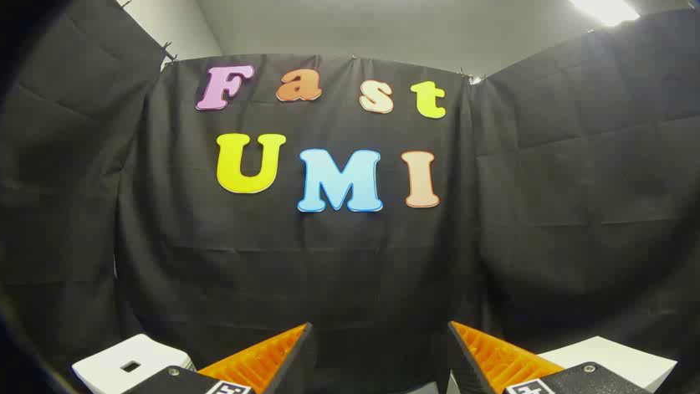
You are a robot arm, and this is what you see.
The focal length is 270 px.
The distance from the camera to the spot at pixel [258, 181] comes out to 47.0 inches.
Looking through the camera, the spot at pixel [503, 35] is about 82.7 inches away.
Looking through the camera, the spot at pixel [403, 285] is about 45.3 inches away.
